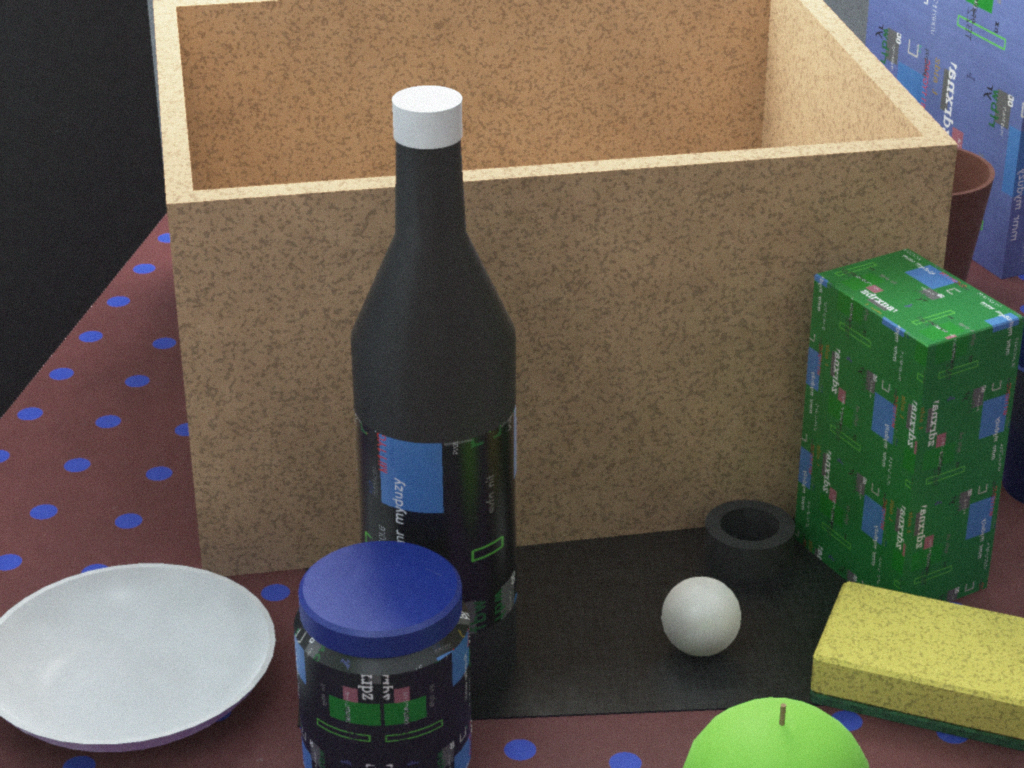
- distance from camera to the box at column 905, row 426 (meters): 0.988
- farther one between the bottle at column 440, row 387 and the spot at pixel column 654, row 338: spot at pixel column 654, row 338
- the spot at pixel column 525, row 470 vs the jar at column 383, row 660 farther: spot at pixel column 525, row 470
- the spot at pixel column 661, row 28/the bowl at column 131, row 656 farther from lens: spot at pixel column 661, row 28
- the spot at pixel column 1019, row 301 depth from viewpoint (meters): 1.352
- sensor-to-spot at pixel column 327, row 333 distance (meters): 1.015
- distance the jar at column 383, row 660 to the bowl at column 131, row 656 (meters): 0.195
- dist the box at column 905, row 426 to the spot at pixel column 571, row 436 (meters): 0.182
